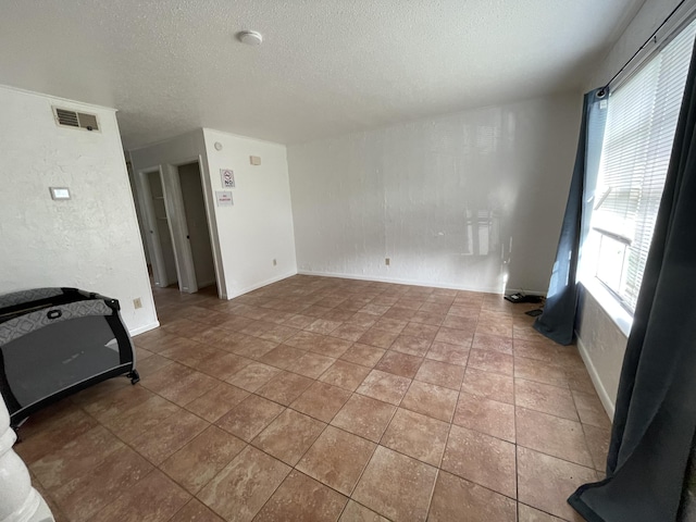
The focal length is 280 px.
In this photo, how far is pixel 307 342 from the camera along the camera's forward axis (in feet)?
9.07

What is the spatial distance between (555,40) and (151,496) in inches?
145

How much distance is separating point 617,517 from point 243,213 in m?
4.49

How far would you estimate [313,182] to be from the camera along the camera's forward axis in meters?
4.91

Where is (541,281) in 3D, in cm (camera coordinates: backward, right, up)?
(-360, 249, -26)

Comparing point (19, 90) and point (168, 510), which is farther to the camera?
point (19, 90)

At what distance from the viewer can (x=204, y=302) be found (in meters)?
4.07

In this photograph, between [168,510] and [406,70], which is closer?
[168,510]

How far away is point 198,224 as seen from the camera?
4.78 m

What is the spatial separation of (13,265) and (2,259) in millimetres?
80

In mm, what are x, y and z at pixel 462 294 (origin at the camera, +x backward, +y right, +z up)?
(-3879, 1597, -462)

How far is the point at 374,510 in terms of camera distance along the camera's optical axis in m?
1.23

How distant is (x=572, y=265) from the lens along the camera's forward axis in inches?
98.6

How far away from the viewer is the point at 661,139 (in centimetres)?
144

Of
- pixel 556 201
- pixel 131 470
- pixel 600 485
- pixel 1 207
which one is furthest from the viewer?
pixel 556 201

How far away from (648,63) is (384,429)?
8.51 ft

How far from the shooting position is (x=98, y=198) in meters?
2.76

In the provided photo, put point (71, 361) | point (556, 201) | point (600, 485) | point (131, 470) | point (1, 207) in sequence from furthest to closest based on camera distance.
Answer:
1. point (556, 201)
2. point (1, 207)
3. point (71, 361)
4. point (131, 470)
5. point (600, 485)

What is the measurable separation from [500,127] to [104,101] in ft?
13.9

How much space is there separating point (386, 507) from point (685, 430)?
1.13 m

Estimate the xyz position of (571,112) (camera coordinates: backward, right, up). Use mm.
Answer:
(-3121, 2502, 1662)

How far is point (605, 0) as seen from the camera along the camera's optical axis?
1573 mm

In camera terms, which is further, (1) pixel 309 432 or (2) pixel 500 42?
(2) pixel 500 42
